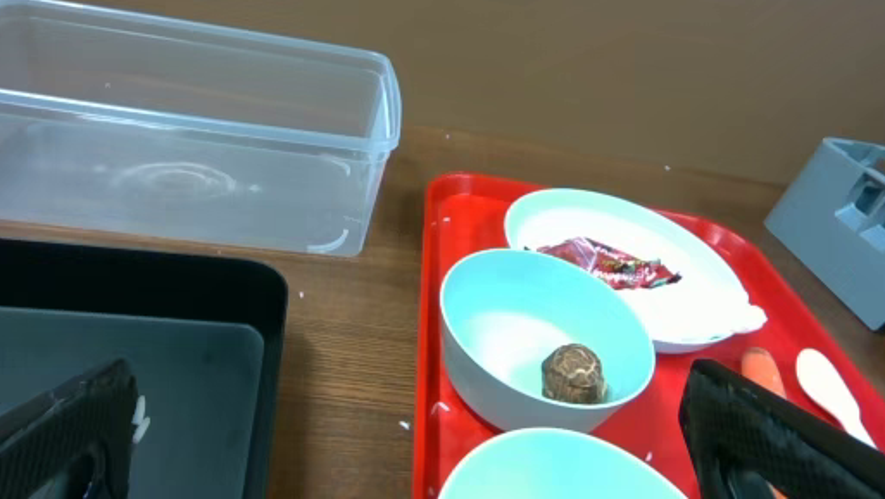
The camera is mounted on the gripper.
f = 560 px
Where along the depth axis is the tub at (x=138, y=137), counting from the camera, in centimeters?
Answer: ~32.5 centimeters
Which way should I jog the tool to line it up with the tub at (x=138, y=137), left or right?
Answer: left
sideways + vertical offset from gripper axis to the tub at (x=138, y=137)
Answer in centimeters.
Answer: left by 16.1 centimeters / down by 4.3 centimeters
